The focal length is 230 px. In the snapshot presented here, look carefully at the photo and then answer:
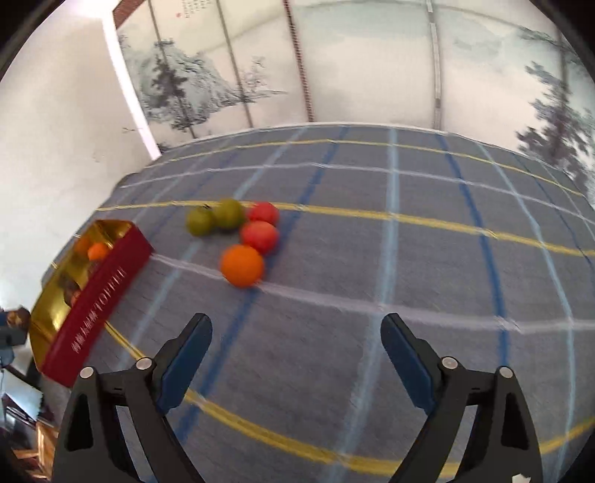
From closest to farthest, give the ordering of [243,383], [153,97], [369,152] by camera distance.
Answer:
[243,383], [369,152], [153,97]

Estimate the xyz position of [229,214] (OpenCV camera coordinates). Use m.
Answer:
(-0.072, -0.041, 0.237)

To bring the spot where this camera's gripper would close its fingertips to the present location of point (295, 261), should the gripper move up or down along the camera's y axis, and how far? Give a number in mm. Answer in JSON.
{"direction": "up", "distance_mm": 28}

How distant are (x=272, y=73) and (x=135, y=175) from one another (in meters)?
0.700

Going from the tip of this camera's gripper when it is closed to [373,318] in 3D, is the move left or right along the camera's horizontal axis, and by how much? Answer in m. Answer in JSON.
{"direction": "right", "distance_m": 0.055}

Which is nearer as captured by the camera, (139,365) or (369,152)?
(139,365)

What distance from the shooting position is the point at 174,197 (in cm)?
36.2

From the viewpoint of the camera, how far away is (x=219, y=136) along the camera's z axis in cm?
61.6

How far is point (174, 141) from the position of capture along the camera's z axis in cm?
141.0

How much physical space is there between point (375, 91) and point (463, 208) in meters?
0.675

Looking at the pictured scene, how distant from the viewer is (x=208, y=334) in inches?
3.98

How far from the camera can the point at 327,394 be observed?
0.124 meters

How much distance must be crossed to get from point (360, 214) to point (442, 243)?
0.302ft

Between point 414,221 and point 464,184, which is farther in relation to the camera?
point 464,184

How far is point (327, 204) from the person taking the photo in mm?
256

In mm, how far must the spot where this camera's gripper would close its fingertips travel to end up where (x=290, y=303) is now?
47

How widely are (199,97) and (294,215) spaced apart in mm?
1359

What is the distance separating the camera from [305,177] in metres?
0.310

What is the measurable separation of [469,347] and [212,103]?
4.934 feet

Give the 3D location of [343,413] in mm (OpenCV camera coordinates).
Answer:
(29, 99, 112)

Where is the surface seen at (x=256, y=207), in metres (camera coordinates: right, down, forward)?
(-0.041, -0.047, 0.235)

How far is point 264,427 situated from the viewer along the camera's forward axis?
11.3 cm

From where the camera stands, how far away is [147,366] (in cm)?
6.2

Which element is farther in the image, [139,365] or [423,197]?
[423,197]

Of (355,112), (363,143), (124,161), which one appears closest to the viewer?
(363,143)

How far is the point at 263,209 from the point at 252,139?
1.190 ft

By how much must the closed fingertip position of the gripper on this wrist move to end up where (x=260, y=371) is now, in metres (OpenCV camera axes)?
(-0.026, 0.046, 0.012)
